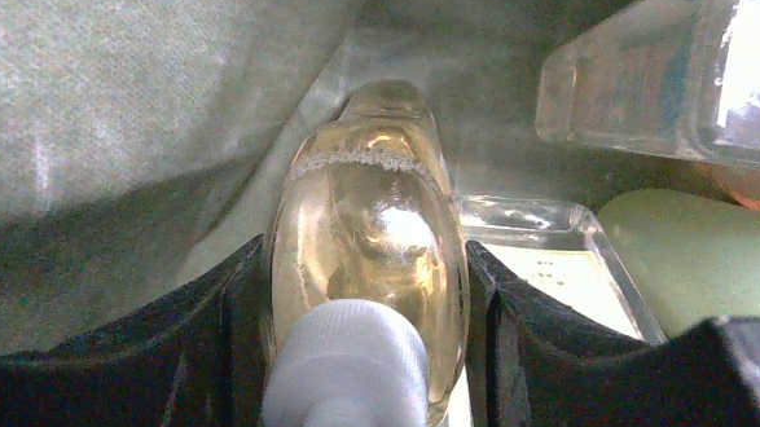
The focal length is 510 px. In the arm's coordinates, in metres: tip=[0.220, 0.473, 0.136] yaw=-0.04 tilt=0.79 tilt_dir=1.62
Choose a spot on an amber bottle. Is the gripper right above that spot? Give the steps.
Amber bottle: pixel (372, 219)
Going straight down, the gripper lands at: (379, 243)
Gap right in the image ≈ 0.001 m
Gap up in the image ≈ 0.013 m
Image right, in the arm's axes = (cos(yaw), sin(yaw)) = (cos(-0.04), sin(-0.04)) = (0.999, -0.040)
Image up, in the arm's axes = (-sin(yaw), cos(yaw)) = (0.040, 0.999)
Move = gap right × image right + gap up × image up = 0.001 × (0.999, -0.040) + 0.013 × (0.040, 0.999) = (0.002, 0.013) m
Goal = tip + move = (0.220, 0.473) + (0.002, 0.013) = (0.222, 0.486) m
Length of the move = √(0.002² + 0.013²) = 0.013 m
Lined up (within 0.02 m)? 0.013 < 0.02, so yes
